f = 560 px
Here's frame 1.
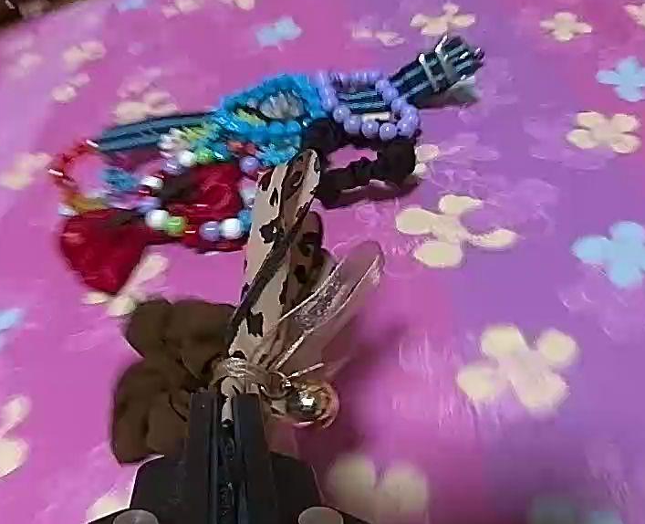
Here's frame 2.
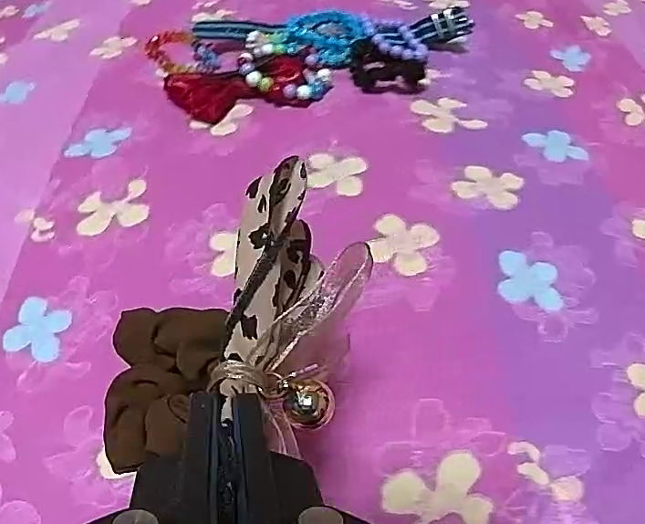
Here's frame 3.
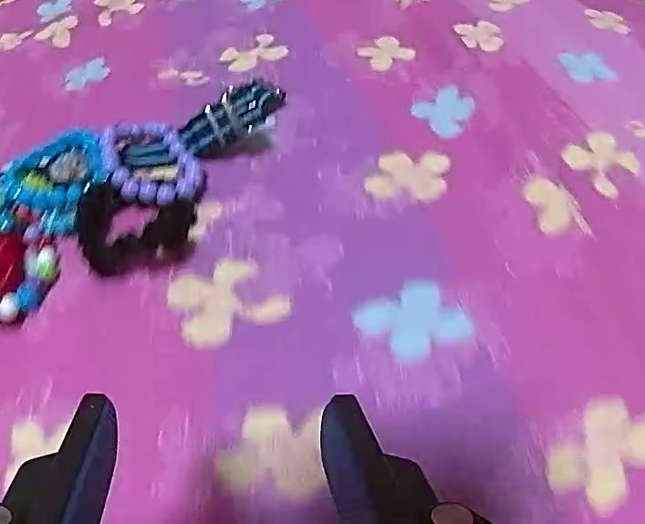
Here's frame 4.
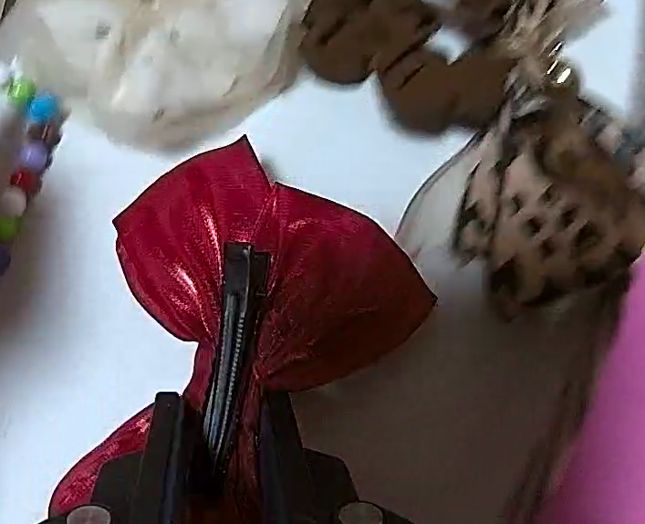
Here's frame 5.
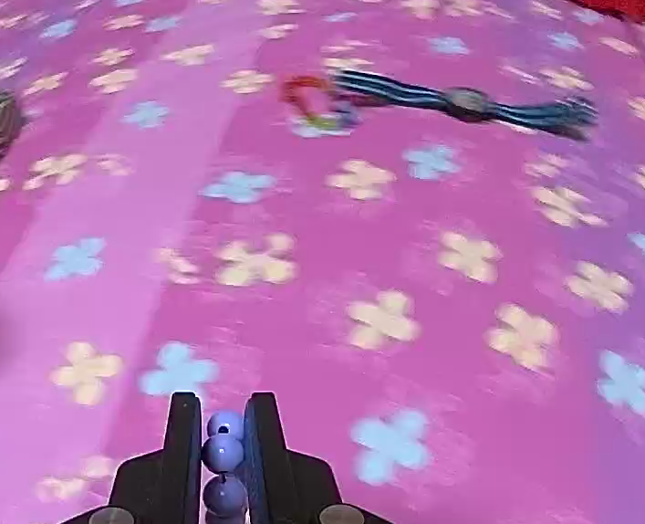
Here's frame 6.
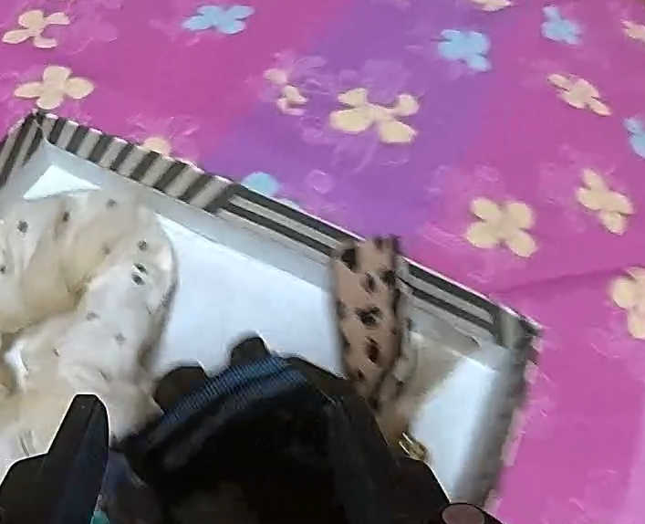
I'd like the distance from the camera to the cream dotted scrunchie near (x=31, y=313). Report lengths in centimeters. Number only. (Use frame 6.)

17.4

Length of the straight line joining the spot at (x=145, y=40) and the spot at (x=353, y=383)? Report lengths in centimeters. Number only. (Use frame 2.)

36.7

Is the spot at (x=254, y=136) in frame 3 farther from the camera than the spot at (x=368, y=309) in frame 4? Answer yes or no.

Yes

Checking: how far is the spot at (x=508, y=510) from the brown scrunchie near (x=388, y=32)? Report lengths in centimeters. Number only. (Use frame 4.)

12.7

